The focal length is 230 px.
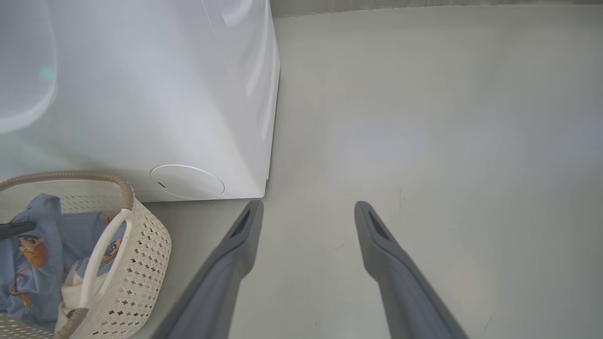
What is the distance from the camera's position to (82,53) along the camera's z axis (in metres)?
0.18

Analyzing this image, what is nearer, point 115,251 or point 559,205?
point 115,251

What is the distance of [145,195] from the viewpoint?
38.3 cm

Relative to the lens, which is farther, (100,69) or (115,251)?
(115,251)

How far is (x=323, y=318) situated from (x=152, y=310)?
0.794 feet

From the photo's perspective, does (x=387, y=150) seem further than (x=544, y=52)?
No

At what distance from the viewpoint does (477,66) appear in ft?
1.80

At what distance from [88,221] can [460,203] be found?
1.968ft

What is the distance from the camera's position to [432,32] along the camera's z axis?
642 mm

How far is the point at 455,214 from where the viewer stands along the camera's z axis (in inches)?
14.15

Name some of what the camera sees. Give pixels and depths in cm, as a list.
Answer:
- small cream perforated plastic basket (142, 263): 29.0 cm
- big white boxy washing machine (142, 94): 21.2 cm

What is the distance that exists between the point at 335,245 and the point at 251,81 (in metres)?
0.28

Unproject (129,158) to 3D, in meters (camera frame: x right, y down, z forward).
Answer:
(-0.226, -0.013, 0.296)

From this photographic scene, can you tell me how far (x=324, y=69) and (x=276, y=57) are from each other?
128 millimetres

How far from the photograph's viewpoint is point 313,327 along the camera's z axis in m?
0.30

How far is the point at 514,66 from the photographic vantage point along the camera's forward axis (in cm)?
53.5

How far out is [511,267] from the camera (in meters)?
0.31

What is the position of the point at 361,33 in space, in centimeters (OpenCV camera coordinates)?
(17.7, -40.4, 67.5)
